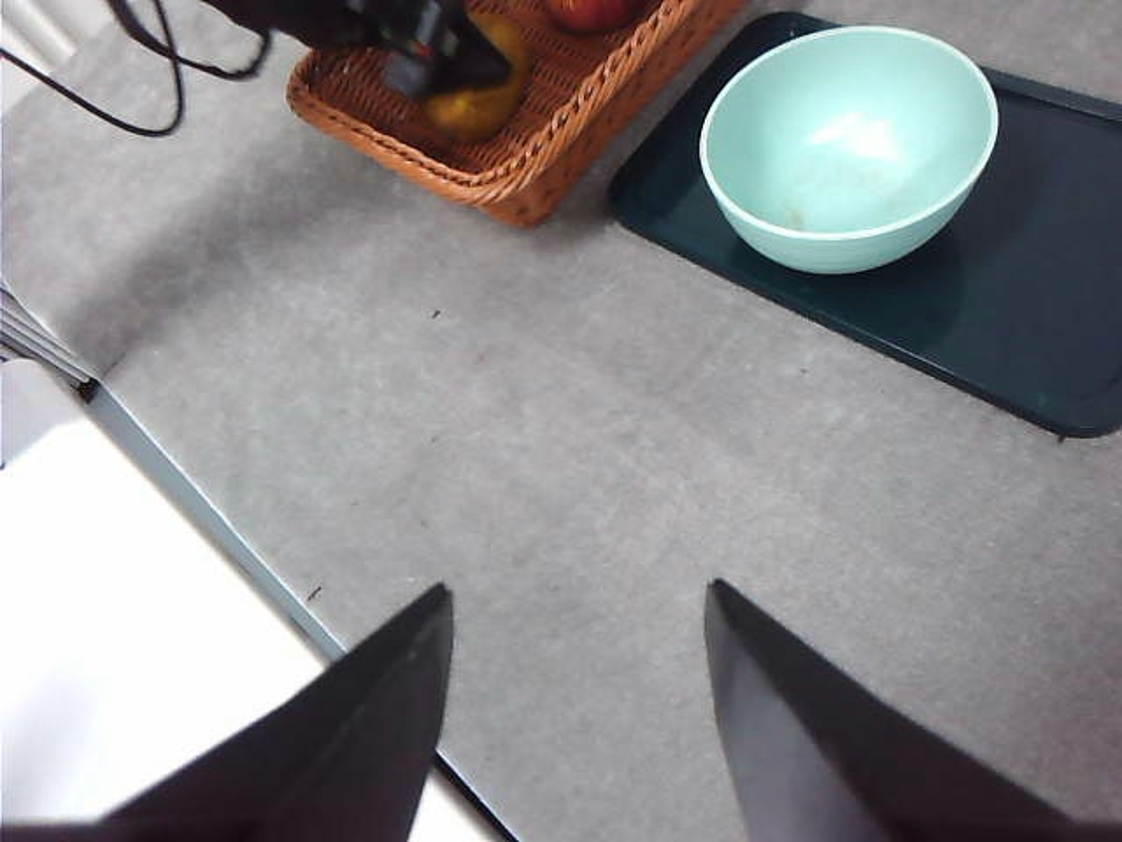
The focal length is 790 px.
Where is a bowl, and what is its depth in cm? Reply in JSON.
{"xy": [851, 148], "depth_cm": 39.5}
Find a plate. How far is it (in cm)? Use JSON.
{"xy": [1035, 316], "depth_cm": 33.7}
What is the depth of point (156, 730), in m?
0.365
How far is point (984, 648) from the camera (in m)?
0.290
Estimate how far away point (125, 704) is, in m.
0.376
